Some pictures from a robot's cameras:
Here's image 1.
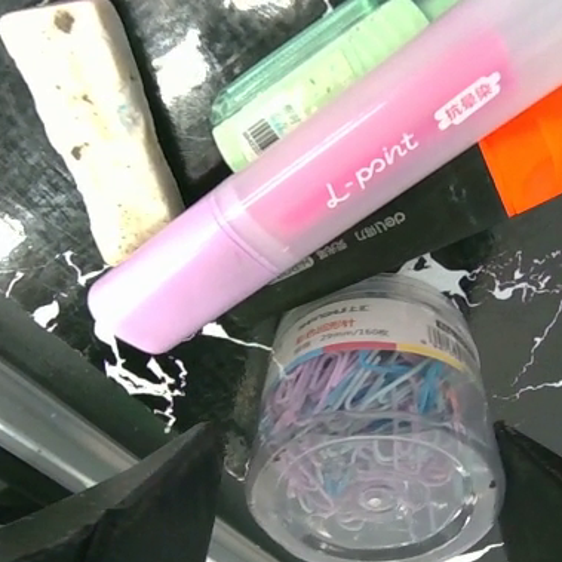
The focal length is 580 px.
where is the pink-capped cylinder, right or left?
Right.
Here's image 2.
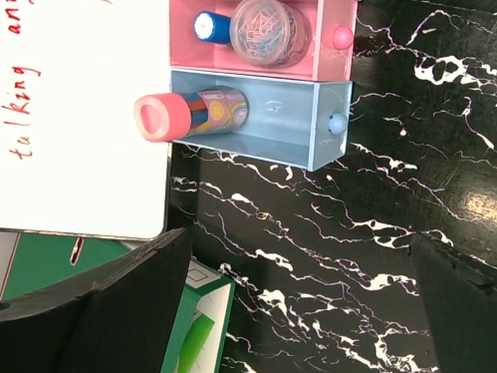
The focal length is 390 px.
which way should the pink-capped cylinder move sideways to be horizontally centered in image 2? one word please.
Right.
